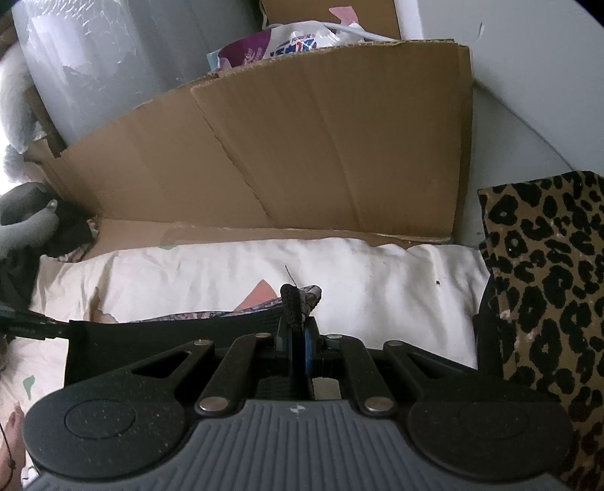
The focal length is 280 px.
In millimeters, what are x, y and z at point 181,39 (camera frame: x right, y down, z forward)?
(-193, -347, 327)

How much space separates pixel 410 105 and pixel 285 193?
0.175 m

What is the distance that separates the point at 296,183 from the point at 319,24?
0.185 meters

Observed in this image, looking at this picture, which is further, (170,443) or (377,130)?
(377,130)

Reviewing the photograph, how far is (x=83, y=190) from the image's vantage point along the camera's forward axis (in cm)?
51.8

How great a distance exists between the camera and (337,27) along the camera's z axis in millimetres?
217

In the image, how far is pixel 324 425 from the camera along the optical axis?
50mm

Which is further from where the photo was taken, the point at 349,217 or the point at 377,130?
the point at 349,217

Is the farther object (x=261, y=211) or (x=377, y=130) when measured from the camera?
(x=261, y=211)

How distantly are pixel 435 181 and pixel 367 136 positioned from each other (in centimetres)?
7.7

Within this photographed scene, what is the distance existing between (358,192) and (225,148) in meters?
0.153

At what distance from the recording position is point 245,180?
32.2cm

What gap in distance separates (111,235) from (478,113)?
68.6 cm

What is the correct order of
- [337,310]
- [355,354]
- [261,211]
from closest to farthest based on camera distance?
1. [355,354]
2. [337,310]
3. [261,211]

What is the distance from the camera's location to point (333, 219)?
1.070 ft

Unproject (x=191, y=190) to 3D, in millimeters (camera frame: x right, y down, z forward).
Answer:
(-155, -91, 376)

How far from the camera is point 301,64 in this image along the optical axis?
182 mm

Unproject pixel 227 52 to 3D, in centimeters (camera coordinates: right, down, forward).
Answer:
(-9.1, -24.9, 27.5)

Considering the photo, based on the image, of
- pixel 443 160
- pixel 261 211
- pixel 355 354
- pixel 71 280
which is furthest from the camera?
pixel 71 280

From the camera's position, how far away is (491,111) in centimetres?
18.5

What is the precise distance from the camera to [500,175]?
0.725ft

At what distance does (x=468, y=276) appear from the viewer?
9.27 inches

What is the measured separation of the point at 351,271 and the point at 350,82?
17.2 centimetres
